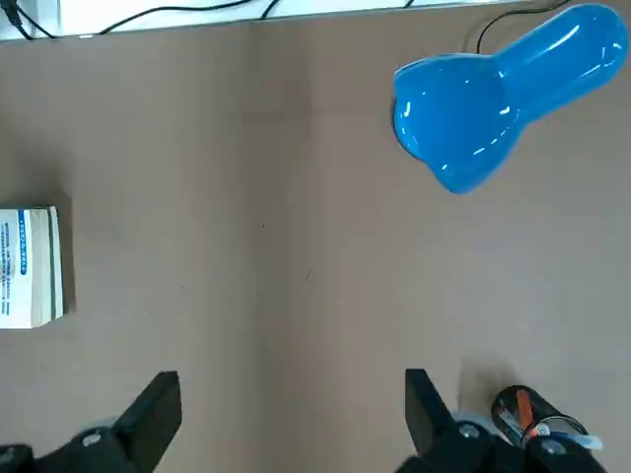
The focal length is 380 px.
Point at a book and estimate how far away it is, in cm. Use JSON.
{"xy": [32, 291], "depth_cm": 53.2}
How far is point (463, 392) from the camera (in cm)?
58.3
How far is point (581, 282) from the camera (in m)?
0.572
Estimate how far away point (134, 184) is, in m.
0.573
